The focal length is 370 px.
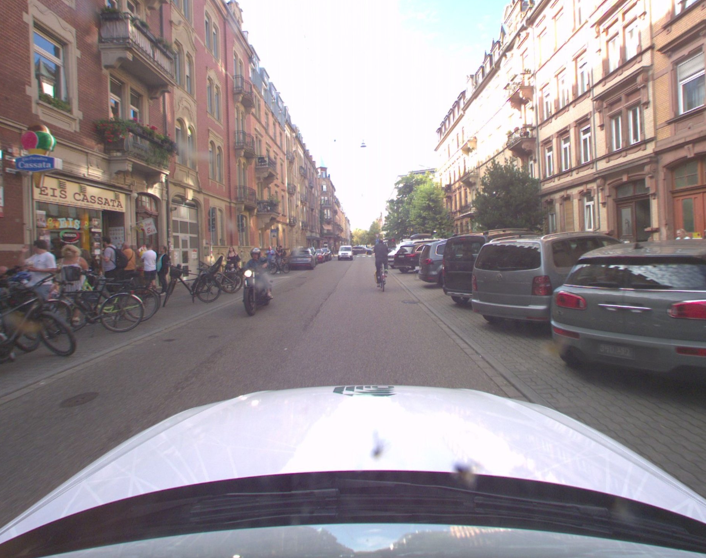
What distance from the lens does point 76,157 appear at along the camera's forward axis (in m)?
10.5

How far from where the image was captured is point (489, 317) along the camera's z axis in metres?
7.18

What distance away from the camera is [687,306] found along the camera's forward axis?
3.39 meters

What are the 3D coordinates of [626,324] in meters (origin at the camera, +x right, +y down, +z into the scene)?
(2.68, 0.43, 3.66)

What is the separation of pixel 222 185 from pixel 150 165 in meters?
8.68

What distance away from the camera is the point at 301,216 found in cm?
4785

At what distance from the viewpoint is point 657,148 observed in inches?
553

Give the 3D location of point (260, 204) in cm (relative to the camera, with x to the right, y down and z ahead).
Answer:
(-709, -569, 2826)

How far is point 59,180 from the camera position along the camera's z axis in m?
9.84

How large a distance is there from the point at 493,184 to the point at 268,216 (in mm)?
16300

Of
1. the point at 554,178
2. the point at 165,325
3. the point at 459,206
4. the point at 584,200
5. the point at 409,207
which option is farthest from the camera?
the point at 409,207

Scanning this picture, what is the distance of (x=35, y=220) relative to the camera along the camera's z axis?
928 centimetres

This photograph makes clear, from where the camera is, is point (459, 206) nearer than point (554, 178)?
No

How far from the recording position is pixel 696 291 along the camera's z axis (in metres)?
3.33

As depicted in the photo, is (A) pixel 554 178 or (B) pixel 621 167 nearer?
(B) pixel 621 167

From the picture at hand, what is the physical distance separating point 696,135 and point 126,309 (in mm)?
17864

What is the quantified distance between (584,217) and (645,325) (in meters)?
19.3

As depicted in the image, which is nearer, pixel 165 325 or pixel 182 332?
pixel 182 332

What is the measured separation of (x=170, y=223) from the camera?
51.6 feet

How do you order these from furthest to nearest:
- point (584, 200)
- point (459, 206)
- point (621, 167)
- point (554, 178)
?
point (459, 206), point (554, 178), point (584, 200), point (621, 167)

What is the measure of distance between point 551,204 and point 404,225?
3170cm

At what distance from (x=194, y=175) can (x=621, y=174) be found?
19.9 m

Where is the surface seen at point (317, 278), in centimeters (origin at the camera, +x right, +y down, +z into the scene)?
(-180, -10, 1921)
